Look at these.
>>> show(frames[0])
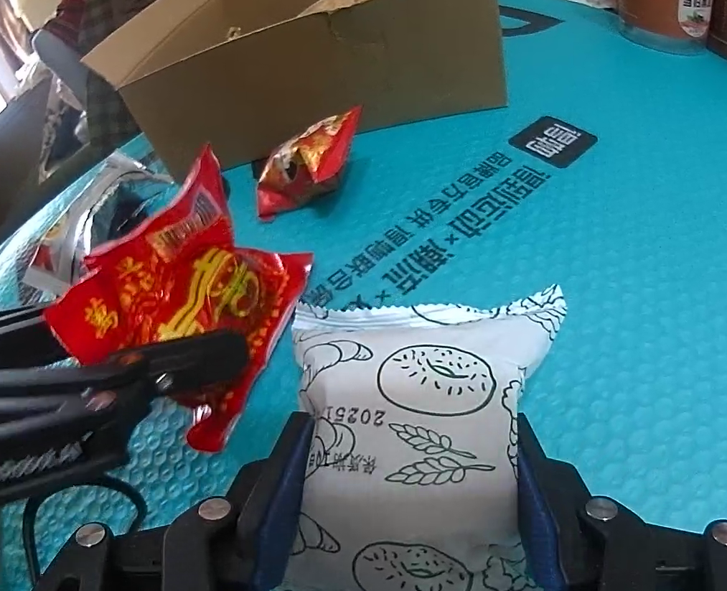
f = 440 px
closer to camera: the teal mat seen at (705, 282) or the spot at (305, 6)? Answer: teal mat seen at (705, 282)
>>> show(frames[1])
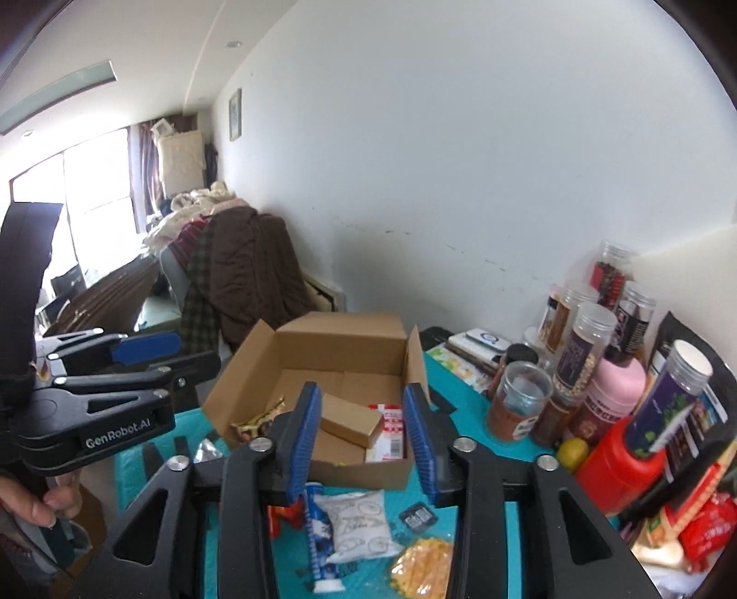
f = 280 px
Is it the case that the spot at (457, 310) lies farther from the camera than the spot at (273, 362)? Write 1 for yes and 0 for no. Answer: 1
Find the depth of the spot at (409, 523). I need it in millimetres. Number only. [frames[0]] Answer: 86
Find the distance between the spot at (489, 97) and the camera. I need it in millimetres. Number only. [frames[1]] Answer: 394
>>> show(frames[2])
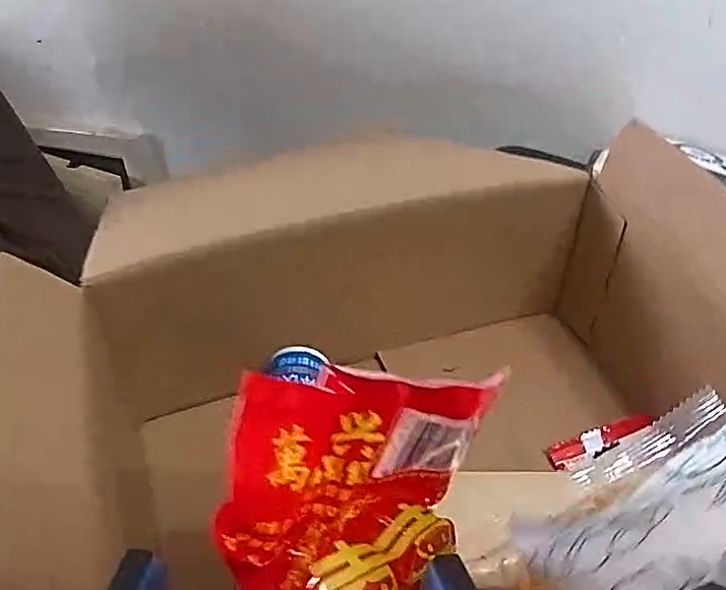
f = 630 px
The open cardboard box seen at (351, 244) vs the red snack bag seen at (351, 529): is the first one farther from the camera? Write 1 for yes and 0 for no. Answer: 1
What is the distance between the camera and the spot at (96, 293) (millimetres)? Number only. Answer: 225
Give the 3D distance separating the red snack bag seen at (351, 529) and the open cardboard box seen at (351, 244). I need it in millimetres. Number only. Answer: 147
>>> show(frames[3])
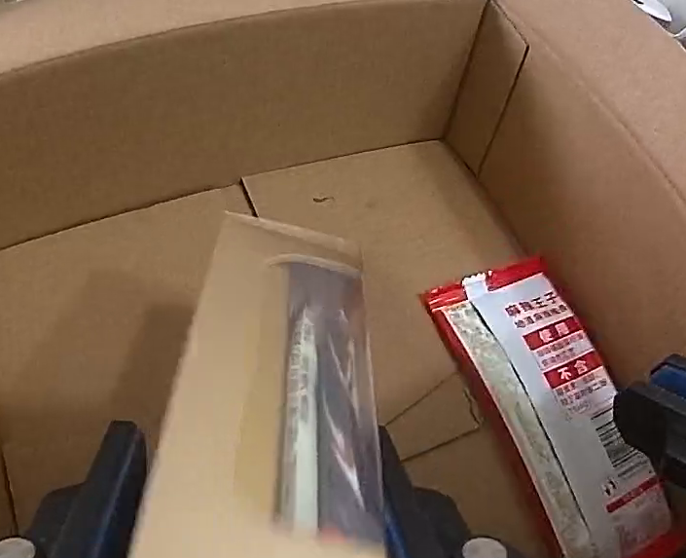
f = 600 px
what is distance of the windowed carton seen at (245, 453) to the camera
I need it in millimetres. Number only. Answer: 85
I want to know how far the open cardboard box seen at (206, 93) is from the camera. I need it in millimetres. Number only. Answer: 212
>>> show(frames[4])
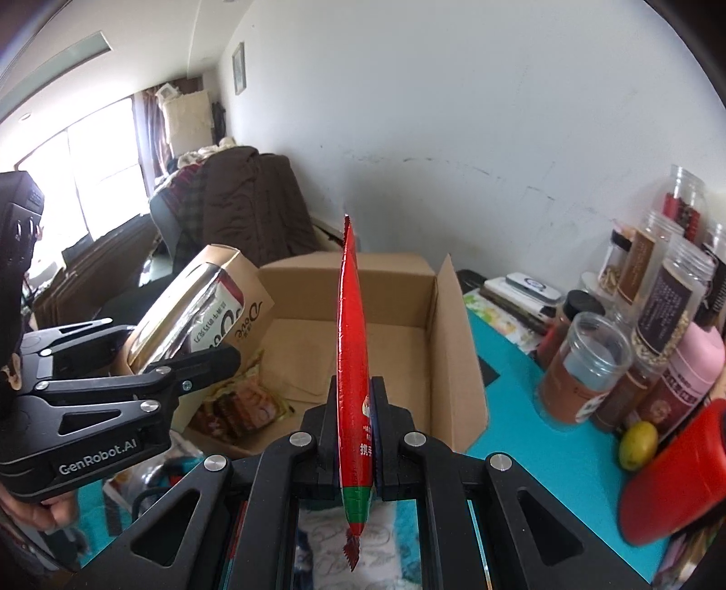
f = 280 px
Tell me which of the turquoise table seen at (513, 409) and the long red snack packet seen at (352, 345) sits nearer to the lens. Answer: long red snack packet
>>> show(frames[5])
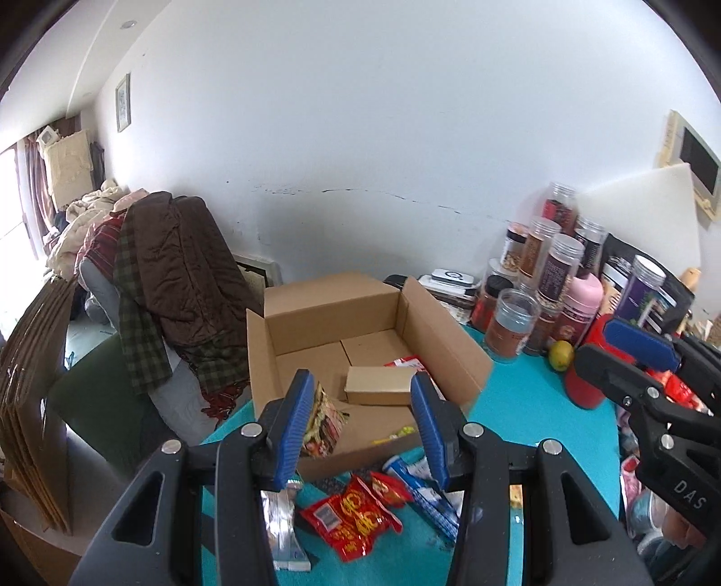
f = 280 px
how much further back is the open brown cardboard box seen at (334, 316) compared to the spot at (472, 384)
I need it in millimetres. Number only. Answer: 136
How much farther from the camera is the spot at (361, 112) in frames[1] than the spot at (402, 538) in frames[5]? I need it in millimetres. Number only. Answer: 447
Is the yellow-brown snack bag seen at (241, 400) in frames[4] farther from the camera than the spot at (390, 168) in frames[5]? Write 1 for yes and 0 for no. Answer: 0
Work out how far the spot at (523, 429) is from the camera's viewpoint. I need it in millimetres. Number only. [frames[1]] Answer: 345
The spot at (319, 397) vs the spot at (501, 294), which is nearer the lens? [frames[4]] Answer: spot at (319, 397)
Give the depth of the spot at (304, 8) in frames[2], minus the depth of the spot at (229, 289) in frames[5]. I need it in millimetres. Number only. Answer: -292
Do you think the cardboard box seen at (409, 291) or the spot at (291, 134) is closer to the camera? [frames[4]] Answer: cardboard box seen at (409, 291)
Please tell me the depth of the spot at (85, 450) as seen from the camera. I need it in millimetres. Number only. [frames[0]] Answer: 89
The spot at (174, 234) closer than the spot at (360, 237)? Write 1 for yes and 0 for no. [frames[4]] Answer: 1
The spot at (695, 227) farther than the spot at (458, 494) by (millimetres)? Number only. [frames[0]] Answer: 71
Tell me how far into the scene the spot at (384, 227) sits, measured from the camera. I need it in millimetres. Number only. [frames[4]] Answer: 752
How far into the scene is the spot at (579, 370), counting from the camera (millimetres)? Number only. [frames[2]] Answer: 305
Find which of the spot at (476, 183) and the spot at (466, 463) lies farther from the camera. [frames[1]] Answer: spot at (476, 183)
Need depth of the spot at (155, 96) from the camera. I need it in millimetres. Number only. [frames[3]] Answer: 202
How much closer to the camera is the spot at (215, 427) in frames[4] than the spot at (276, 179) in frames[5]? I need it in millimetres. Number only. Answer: 531
